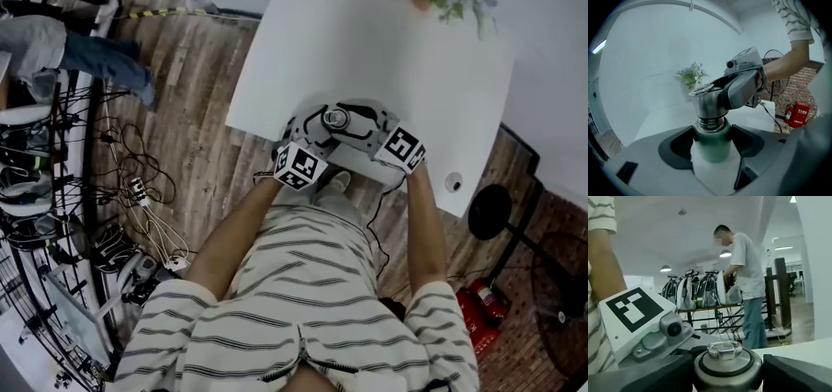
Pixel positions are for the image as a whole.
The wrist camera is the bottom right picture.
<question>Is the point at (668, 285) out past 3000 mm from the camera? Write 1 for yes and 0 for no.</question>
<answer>0</answer>
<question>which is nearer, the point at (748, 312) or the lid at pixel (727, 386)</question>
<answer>lid at pixel (727, 386)</answer>
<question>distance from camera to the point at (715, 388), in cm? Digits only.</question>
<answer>7.4</answer>
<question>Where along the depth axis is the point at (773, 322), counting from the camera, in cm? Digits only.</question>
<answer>227.2</answer>
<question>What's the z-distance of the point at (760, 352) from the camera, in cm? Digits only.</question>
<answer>33.8</answer>
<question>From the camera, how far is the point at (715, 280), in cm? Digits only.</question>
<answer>163.9</answer>
